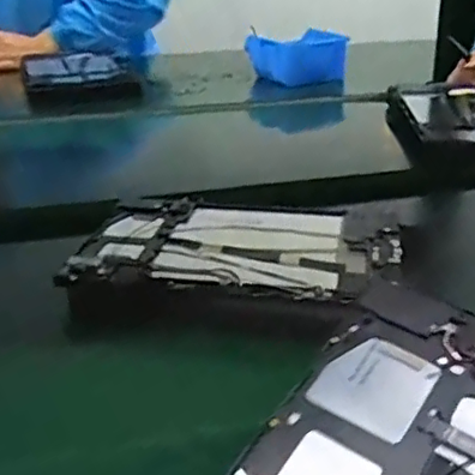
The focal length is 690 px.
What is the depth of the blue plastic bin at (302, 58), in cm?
107.5
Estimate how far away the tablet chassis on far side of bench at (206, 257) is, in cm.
52.8
